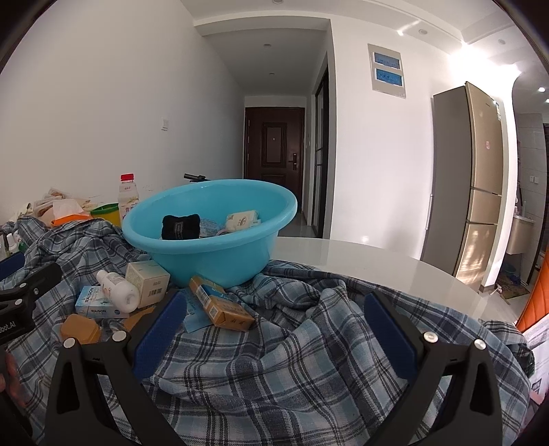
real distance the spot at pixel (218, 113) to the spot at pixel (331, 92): 1.55 m
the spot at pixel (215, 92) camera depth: 2.12 m
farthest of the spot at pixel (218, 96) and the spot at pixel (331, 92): the spot at pixel (218, 96)
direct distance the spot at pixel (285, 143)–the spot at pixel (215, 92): 2.11 m
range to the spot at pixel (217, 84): 2.11 m
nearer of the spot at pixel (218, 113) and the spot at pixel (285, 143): the spot at pixel (218, 113)
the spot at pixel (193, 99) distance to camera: 1.62 m
